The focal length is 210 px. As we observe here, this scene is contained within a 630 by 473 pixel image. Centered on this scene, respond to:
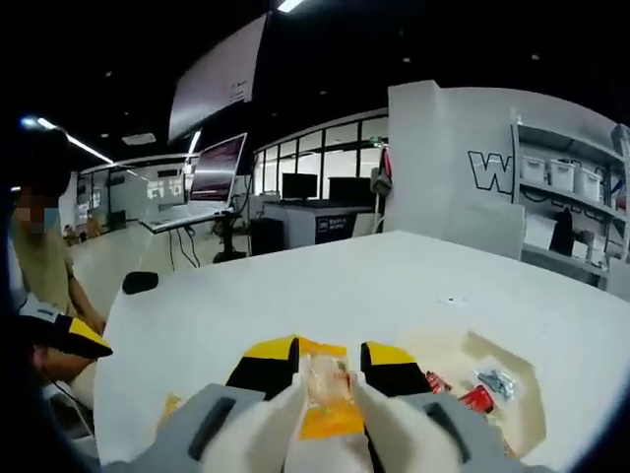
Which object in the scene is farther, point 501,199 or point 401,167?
point 401,167

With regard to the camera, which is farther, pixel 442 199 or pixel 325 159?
pixel 325 159

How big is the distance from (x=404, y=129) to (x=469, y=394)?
2.858 metres

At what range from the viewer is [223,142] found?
0.609 m

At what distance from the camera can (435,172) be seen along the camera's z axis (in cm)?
216.2

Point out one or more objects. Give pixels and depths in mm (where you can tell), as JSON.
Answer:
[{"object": "container", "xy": [527, 419]}, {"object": "person", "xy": [44, 266]}, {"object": "orange-yellow snack packet", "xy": [325, 399], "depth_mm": 101}]

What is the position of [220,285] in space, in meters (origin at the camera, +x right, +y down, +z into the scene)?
(-0.225, 0.081, 0.395)

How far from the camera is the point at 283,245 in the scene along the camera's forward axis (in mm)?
2637

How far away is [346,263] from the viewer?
22.19 inches

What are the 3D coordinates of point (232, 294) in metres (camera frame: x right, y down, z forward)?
(-0.181, 0.090, 0.364)

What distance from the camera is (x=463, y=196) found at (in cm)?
205.8

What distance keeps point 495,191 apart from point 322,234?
6.989ft

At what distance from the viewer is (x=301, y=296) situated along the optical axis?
381 mm

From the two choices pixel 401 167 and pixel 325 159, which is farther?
pixel 325 159

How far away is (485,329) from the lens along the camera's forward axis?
0.256m

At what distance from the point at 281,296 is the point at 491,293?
19.16 inches

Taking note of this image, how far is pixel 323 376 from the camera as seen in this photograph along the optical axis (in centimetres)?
11.0

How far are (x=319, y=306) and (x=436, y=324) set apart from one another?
0.202 m
